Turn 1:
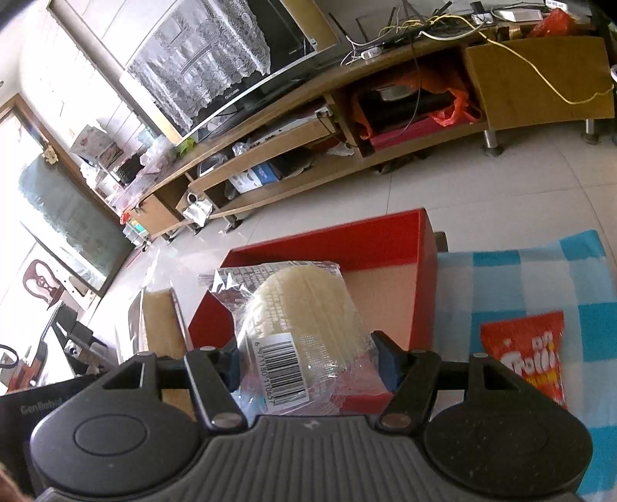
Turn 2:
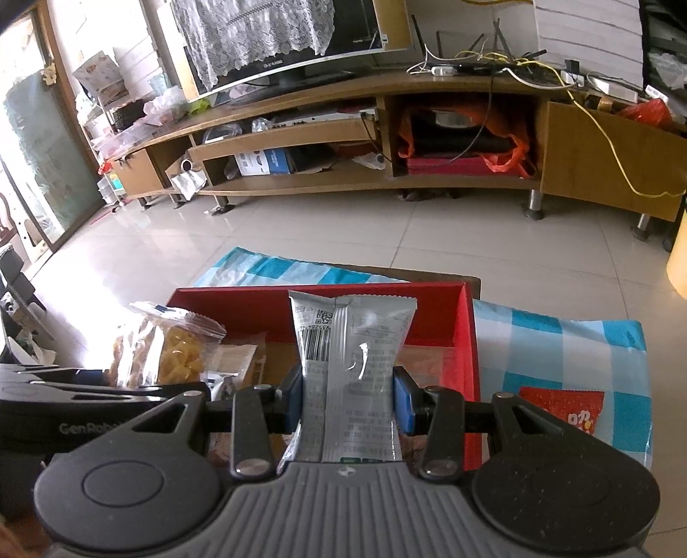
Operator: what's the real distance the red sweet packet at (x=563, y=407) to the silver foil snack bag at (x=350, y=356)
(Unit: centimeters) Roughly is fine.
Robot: Approx. 19 cm.
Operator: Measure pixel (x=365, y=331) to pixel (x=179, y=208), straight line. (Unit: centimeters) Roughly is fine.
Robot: Approx. 158 cm.
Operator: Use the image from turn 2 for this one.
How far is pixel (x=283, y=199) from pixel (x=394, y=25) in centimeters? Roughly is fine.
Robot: Approx. 74 cm.
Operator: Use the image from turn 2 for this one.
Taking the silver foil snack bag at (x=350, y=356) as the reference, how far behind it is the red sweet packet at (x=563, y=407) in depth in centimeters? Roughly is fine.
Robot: Approx. 6 cm.
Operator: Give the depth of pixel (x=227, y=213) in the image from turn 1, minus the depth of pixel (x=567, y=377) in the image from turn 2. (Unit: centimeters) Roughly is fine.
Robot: 96 cm.
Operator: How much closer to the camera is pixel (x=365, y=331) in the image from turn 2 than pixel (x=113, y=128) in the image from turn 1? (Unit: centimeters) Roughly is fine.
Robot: 128 cm.
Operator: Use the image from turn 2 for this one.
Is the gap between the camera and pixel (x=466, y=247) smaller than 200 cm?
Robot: Yes.
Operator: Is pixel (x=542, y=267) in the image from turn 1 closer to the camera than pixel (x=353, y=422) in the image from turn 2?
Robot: No.
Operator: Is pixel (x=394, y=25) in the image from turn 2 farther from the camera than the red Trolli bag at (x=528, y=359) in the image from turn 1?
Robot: Yes.
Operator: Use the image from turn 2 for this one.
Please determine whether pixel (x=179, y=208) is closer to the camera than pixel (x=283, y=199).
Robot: No.
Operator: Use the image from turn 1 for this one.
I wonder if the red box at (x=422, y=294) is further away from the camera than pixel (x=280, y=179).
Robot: No.
